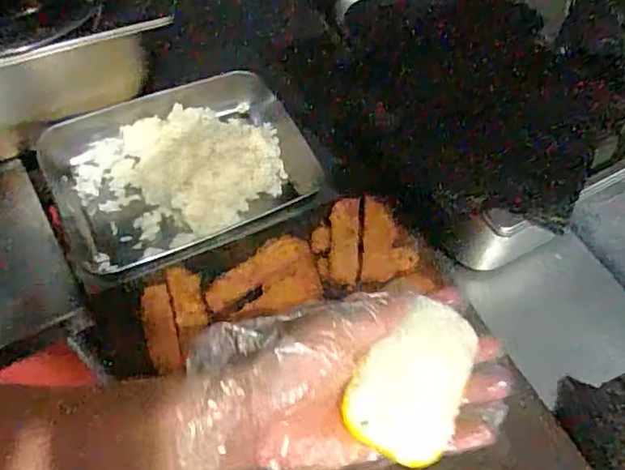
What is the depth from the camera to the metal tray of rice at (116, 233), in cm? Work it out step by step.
Edge pixels: (59, 215), (301, 132)
Actual size across the line of sight ≈ 26.7 cm
Apparent size = √((301 - 59)² + (215 - 132)²) = 256 px
Focal length ≈ 580 px
Distance = focal length · actual size / apparent size = 580 · 26.7 / 256 = 60.5 cm
